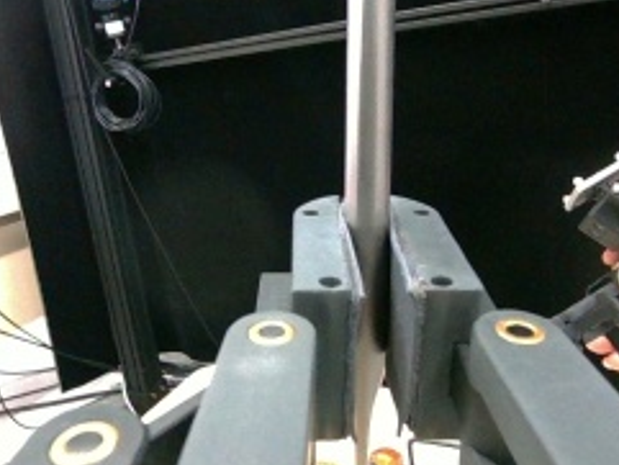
<question>I want to know how far the blade near (366, 132) is from the camera.</question>
<answer>9.4cm</answer>
<question>What's the camera depth reading for pixel (75, 98)?</question>
<answer>141.6cm</answer>
<question>Estimate how far pixel (209, 140) lies from the blade near (366, 132) in the physical scene.</question>
<answer>136.9cm</answer>
<question>Let me know the depth of pixel (556, 73).</question>
<answer>105.3cm</answer>
<question>What's nearer the camera in this picture, pixel (209, 140) or pixel (235, 355)?</question>
<answer>pixel (235, 355)</answer>
<question>Please report the distance between the lens and pixel (502, 68).</question>
<answer>109.0cm</answer>
